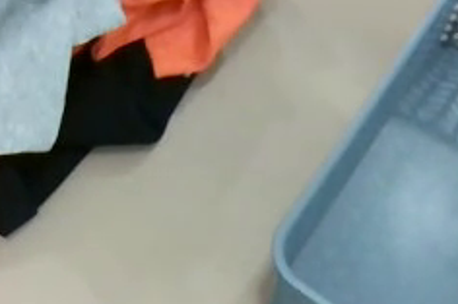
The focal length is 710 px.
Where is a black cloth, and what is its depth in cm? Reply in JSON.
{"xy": [119, 105], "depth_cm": 48.6}
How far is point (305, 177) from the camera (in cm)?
50.6
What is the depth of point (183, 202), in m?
0.494
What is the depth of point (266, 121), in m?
0.521
